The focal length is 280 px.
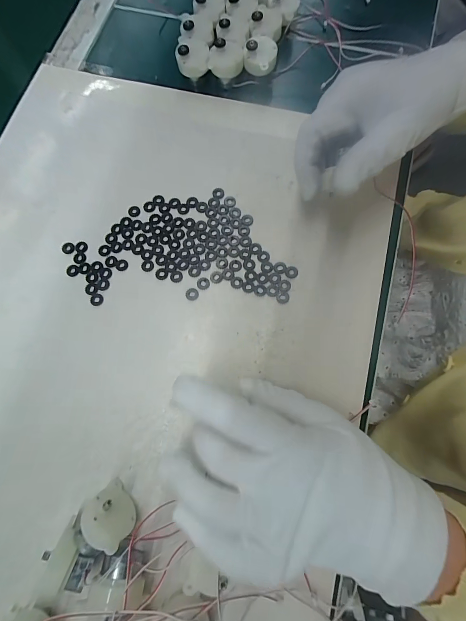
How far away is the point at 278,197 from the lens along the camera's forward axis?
25.7cm

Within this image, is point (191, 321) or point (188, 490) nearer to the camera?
point (188, 490)

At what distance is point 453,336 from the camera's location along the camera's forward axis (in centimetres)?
21.5

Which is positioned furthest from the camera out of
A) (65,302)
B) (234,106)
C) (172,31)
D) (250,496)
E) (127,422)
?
(172,31)

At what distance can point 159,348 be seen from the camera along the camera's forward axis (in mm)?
231

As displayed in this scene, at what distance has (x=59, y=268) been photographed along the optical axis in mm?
246

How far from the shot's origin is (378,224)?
0.798ft

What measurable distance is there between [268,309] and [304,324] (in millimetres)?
31

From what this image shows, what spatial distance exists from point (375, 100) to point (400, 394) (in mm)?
259

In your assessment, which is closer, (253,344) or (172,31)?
(253,344)

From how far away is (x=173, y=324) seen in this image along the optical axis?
9.24 inches

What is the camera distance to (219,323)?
234mm

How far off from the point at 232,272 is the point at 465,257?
0.579ft

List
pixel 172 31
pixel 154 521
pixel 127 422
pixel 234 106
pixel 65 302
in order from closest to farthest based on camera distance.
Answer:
pixel 154 521 → pixel 127 422 → pixel 65 302 → pixel 234 106 → pixel 172 31

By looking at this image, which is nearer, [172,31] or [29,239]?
[29,239]

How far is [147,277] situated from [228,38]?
0.243 m

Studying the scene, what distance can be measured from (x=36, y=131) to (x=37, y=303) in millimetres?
177

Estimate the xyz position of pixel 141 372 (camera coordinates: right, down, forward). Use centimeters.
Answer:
(-7.4, 5.0, 22.7)

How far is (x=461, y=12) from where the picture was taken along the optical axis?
2.102ft

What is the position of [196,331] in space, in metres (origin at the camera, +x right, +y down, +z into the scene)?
(-0.030, 0.017, 0.233)

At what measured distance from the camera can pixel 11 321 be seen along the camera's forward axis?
0.237 metres

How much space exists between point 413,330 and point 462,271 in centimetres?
8.0

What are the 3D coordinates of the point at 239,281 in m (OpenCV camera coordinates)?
(0.005, -0.025, 0.240)
